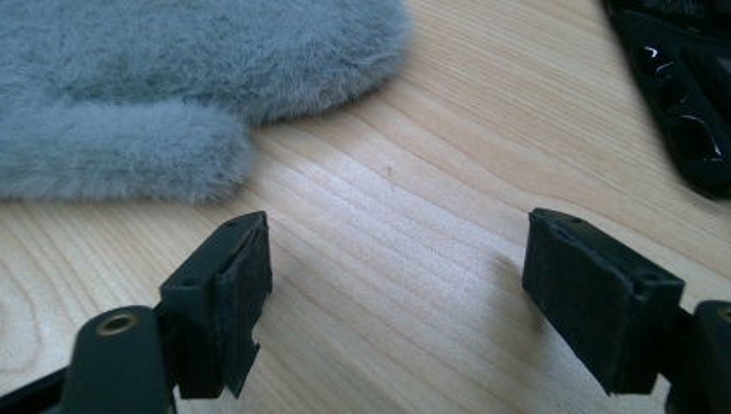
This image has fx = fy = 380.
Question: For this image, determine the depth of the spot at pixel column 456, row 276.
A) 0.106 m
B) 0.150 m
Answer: A) 0.106 m

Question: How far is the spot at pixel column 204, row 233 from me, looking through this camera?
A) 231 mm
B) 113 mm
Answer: B) 113 mm

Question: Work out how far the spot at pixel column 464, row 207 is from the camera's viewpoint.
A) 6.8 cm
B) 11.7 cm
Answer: B) 11.7 cm

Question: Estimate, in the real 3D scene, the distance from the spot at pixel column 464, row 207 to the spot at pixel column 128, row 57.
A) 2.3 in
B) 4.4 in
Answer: B) 4.4 in

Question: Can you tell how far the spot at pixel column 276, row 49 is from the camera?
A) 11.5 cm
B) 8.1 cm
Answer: A) 11.5 cm

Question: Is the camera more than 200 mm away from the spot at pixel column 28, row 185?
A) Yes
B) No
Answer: B) No

